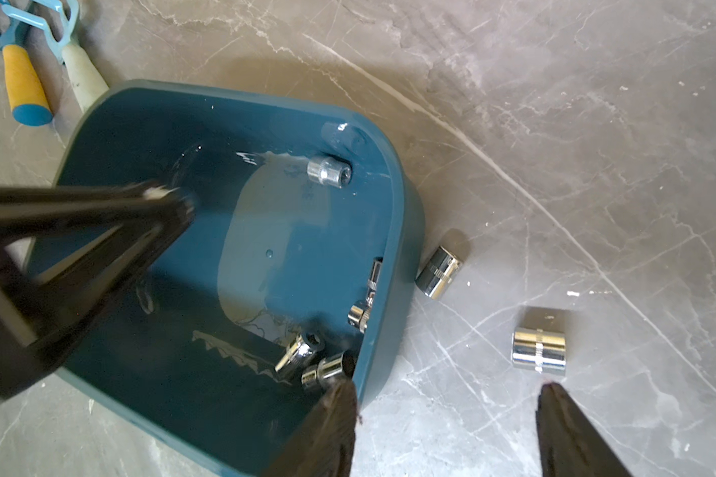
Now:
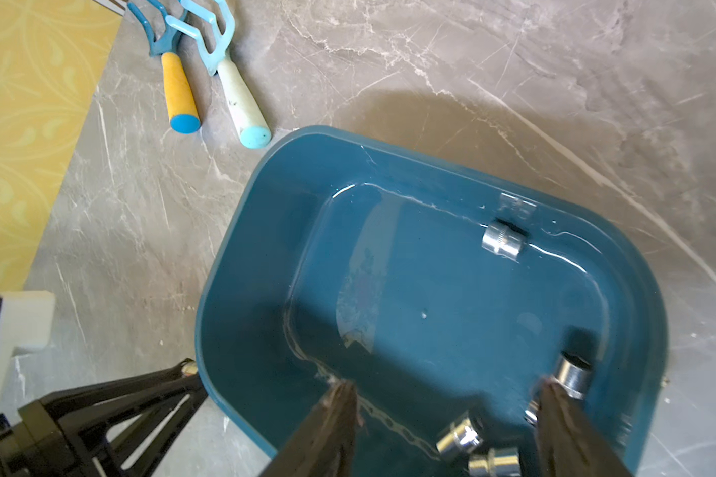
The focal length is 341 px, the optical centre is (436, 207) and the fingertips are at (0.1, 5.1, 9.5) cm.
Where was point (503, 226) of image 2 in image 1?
[327, 157]
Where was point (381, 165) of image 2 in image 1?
[214, 116]
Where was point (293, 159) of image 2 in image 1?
[119, 121]
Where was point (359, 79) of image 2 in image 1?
[206, 48]
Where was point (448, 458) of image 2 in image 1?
[286, 375]
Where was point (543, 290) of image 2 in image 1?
[366, 210]
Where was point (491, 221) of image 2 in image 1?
[314, 154]
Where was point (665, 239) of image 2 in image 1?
[464, 147]
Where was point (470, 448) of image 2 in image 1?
[304, 361]
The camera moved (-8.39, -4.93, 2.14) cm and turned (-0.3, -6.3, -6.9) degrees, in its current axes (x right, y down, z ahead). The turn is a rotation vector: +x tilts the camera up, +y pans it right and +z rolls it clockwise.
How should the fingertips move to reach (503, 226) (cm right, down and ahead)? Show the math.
In image 1: (327, 157)
Lens distortion: small
Corrected for the turn = (327, 157) rotated by (0.3, 6.3, 6.9) degrees = (374, 146)
Parallax in x = 374 − 503 = -129 px
Pixels from centre = 374 − 436 = -62 px
Depth = (focal length × move right − pixels from centre × move ahead) / parallax = (341 × (-8.39) − (-62) × 2.14) / (-129) = (-2860.99 − (-132.68)) / (-129) = -2728.31 / (-129) = 21.1 cm
Right of the camera = (x − centre x) × depth / focal length = (503 − 436) × 21.1 / 341 = 4.1 cm
Down from the camera = (y − centre y) × depth / focal length = (226 − 207) × 21.1 / 341 = 1.2 cm
From the fingertips = (right, down, depth) − fingertips = (4.1, 1.2, 21.1) − (0.1, 5.1, 9.5) = (4.0, -3.9, 11.6) cm
Between the fingers? no
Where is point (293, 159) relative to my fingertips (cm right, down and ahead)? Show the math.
In image 1: (119, 121)
Lens distortion: small
Corrected for the turn = (119, 121) rotated by (0.3, 6.3, 6.9) degrees = (193, 94)
Parallax in x = 193 − 293 = -100 px
Pixels from centre = 193 − 436 = -243 px
Depth = (focal length × move right − pixels from centre × move ahead) / parallax = (341 × (-8.39) − (-243) × 2.14) / (-100) = (-2860.99 − (-520.02)) / (-100) = -2340.97 / (-100) = 23.4 cm
Right of the camera ≈ -9.8 cm
Down from the camera ≈ -3.1 cm
From the fingertips = (right, down, depth) − fingertips = (-9.8, -3.1, 23.4) − (0.1, 5.1, 9.5) = (-9.9, -8.2, 13.9) cm
Between the fingers? no
